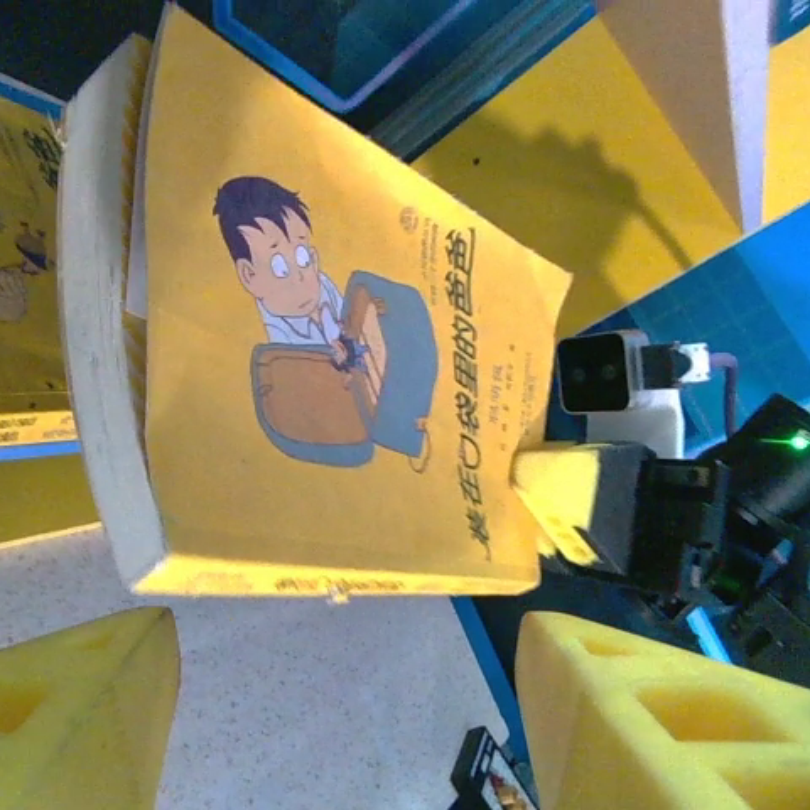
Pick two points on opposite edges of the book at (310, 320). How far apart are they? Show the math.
True span ≈ 13.5 cm
Endpoints: (301, 595), (318, 109)
Span in pixels = √((318 - 301)² + (595 - 109)²) = 486 px
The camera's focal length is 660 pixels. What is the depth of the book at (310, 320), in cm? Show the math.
Depth = focal length · true span / span in pixels = 660 · 13.5 / 486 = 18.3 cm
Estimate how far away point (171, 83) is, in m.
0.149
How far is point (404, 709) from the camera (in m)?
0.564
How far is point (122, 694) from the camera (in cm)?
7.2
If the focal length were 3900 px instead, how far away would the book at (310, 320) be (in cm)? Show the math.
Depth = focal length · true span / span in pixels = 3900 · 13.5 / 486 = 108.3 cm
